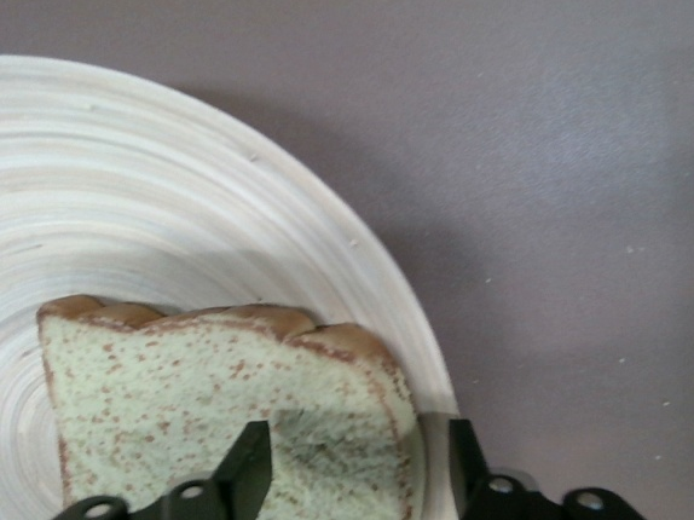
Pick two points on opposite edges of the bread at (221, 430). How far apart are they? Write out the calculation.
True size ≈ 13.5 cm
Opposite edges: (55, 422), (416, 440)
Size in the image = √((416 - 55)² + (440 - 422)²) = 361 px
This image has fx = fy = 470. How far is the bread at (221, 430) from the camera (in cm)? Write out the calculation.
Distance = focal length · true size / size in the image = 470 · 13.5 / 361 = 17.6 cm
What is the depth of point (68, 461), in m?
0.17
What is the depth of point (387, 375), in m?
0.16
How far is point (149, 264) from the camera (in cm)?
18.0
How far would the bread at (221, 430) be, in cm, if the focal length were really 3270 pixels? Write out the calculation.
Distance = focal length · true size / size in the image = 3270 · 13.5 / 361 = 122.3 cm
